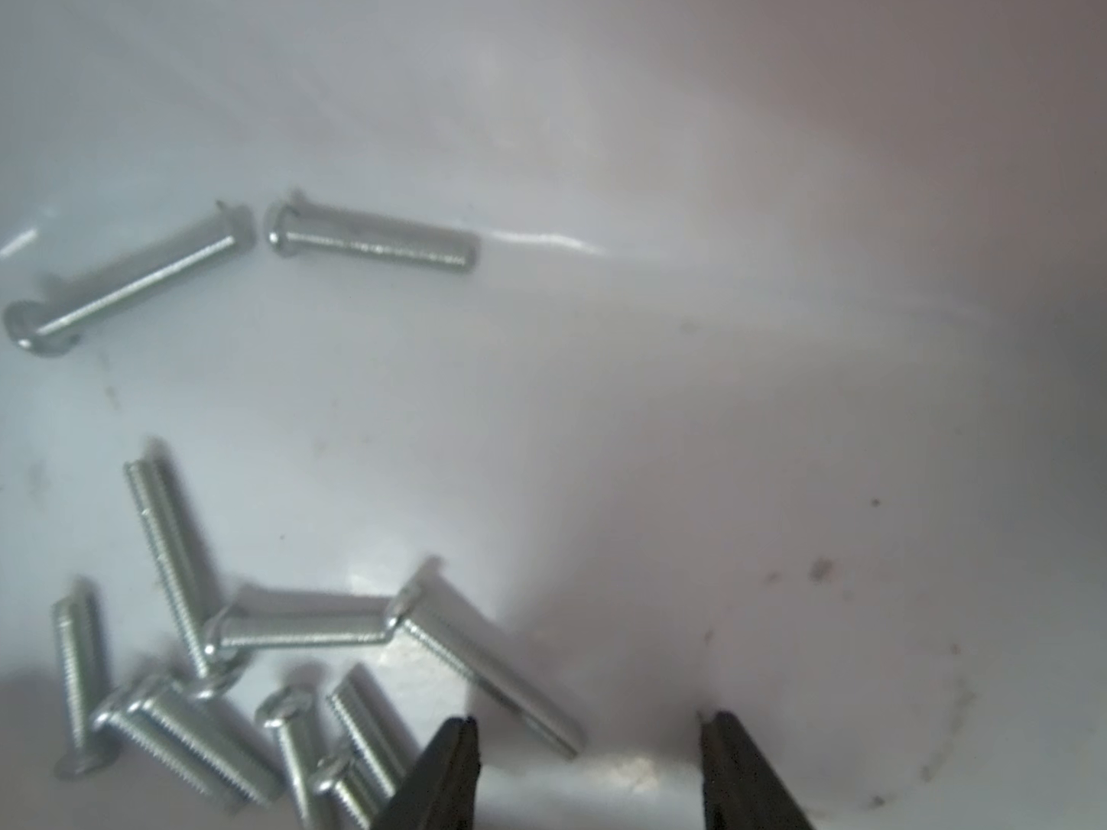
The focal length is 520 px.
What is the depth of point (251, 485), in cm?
9.7
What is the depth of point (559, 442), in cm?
9.2
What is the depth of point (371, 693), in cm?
10.2
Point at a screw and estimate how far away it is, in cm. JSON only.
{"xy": [43, 324], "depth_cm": 9.3}
